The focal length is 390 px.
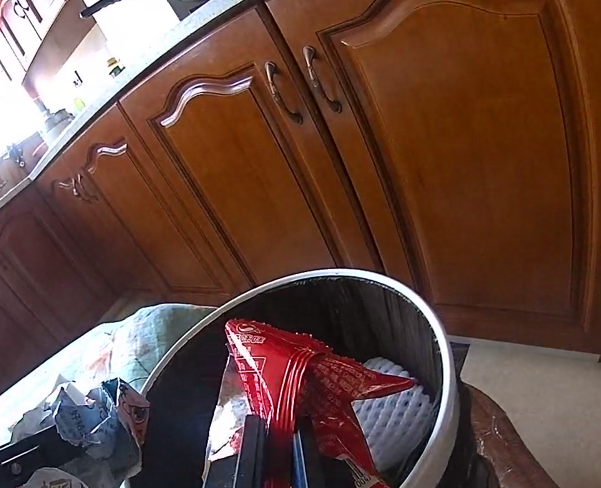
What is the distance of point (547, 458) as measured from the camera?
17.88 inches

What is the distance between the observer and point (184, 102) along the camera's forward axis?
0.670 m

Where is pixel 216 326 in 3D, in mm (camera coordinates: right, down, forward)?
(-59, 57, 262)

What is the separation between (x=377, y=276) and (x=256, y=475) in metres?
0.167

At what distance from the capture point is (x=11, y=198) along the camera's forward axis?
3.875ft

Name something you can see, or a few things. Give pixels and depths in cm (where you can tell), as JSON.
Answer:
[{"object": "crumpled wrapper", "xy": [97, 423]}, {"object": "red packet", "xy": [302, 392], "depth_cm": 12.3}]

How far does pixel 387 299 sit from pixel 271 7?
1.517 ft

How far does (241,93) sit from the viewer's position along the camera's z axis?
1.984ft

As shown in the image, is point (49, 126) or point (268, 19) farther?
point (49, 126)

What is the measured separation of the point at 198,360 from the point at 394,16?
0.452 meters

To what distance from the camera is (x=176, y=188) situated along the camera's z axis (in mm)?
856

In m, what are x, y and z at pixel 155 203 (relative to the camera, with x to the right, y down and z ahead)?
(-0.363, -0.113, 0.937)

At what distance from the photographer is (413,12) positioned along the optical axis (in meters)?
0.404

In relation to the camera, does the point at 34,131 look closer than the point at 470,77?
No

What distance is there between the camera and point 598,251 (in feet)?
1.462

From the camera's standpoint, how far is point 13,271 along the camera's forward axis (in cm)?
118.0

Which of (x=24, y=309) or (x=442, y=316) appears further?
(x=24, y=309)

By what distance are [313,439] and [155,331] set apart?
0.934 feet
